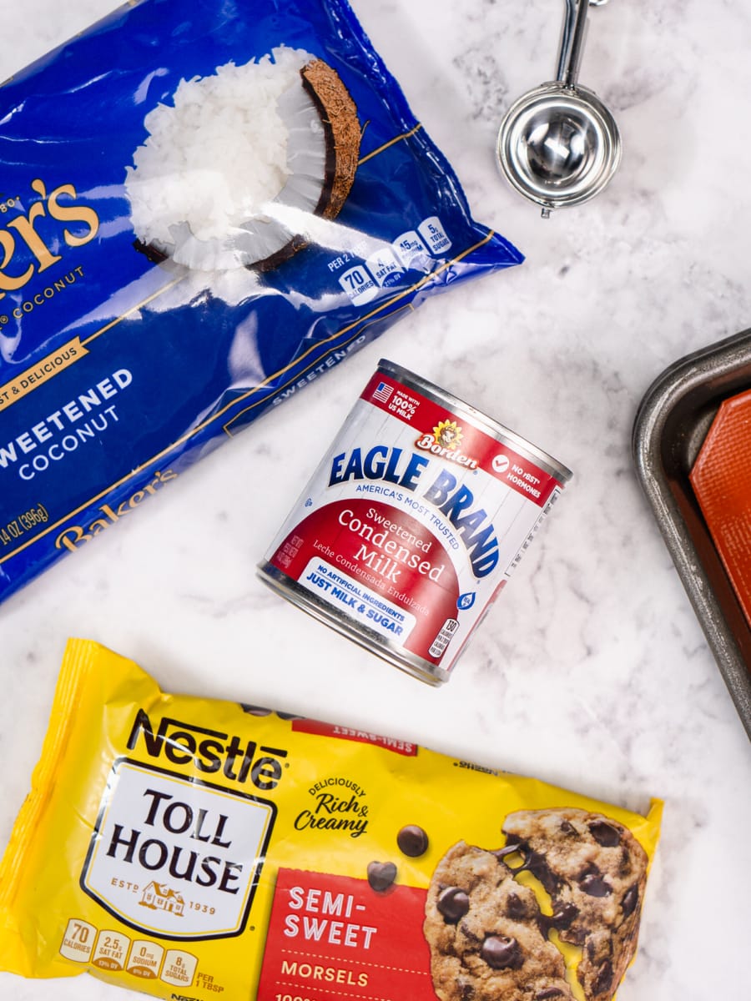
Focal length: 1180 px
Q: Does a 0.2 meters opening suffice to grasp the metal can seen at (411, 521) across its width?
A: Yes.
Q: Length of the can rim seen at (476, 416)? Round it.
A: 0.07 meters.
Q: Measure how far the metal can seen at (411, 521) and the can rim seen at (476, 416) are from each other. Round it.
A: 0.04 meters.
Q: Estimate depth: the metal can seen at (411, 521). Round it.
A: 0.38 meters.
